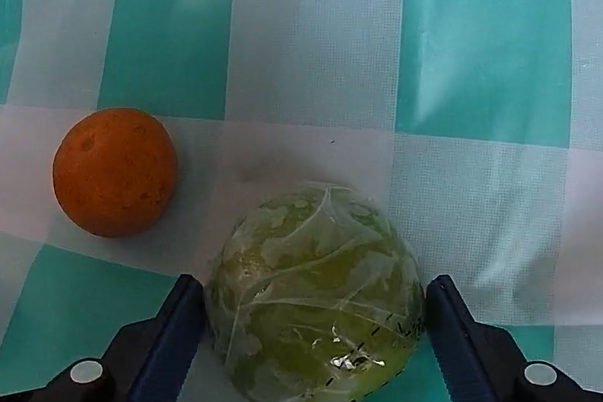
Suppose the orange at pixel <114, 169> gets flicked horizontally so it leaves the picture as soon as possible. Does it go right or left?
Left.
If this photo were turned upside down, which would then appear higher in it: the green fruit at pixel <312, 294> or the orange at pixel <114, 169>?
The green fruit.
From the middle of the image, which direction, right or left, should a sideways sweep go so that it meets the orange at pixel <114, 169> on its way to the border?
Left.
